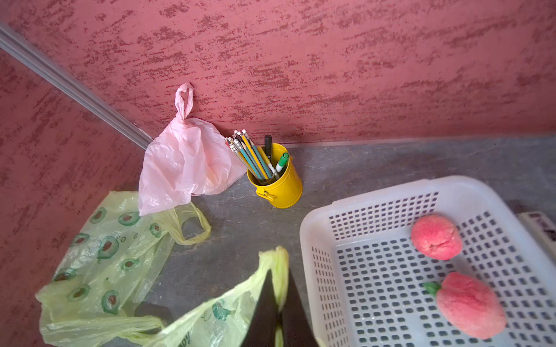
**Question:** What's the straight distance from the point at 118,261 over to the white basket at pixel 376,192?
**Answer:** 0.631 m.

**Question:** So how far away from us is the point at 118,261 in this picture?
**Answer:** 0.508 m.

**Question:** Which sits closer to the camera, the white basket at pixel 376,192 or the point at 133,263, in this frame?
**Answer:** The white basket at pixel 376,192.

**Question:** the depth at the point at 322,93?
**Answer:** 0.395 m.

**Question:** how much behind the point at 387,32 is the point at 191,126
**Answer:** 0.220 m.

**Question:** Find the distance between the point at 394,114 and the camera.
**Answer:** 0.404 m.

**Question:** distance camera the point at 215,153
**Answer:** 0.488 m.

